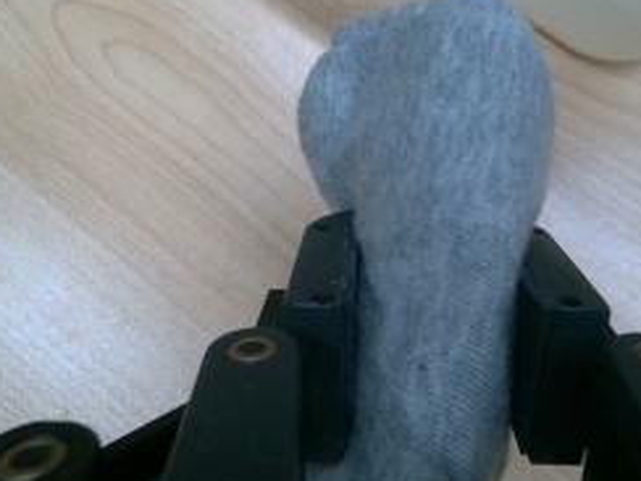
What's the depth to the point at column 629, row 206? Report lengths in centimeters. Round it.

16 centimeters.

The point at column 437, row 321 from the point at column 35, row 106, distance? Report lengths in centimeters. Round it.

15 centimeters.

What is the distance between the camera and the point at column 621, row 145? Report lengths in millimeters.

161 millimeters.

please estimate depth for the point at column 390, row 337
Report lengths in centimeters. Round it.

8 centimeters.

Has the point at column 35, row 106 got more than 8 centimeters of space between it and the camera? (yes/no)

Yes.

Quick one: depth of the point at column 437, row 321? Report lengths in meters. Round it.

0.08 meters.

